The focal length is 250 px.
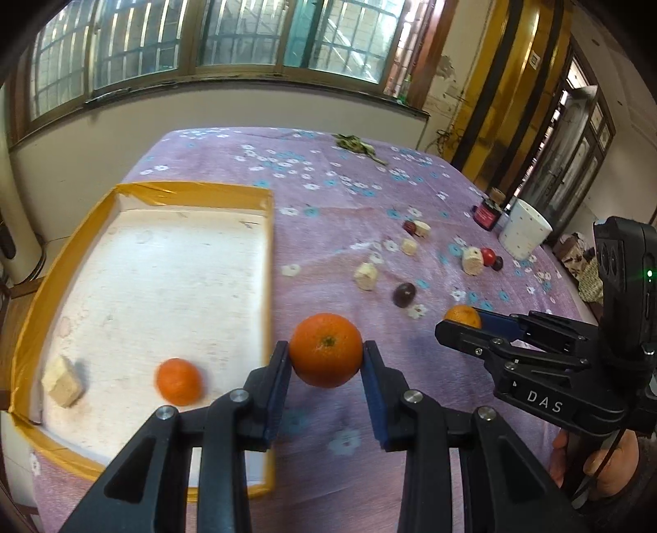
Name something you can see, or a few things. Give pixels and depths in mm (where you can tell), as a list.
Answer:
- round orange tangerine (327, 350): 102 mm
- purple flowered tablecloth (329, 184): 413 mm
- shallow yellow-rimmed cardboard tray (269, 253)
- white dotted mug (524, 234): 375 mm
- red label (488, 213): 438 mm

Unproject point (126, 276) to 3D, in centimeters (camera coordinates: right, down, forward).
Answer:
(-20.3, -0.6, 20.1)

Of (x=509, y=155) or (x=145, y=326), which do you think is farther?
(x=509, y=155)

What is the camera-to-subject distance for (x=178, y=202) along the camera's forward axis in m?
0.28

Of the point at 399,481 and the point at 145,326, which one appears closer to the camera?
the point at 399,481

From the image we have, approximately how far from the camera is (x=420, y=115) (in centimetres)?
118.5

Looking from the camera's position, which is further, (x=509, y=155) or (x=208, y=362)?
(x=509, y=155)

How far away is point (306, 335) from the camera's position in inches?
4.17

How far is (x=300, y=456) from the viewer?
0.483 ft

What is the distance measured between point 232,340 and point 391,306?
0.531ft

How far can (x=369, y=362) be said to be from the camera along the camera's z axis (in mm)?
99

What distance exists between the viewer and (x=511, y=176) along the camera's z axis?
1.23 meters

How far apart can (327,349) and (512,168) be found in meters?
1.78

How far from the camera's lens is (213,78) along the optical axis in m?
0.81

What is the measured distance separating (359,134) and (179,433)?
147.8 cm

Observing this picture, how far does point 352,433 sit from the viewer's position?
6.55 inches

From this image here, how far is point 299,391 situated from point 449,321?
121 mm

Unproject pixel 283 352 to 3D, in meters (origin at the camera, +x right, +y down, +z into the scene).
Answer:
(-0.018, 0.030, 0.105)
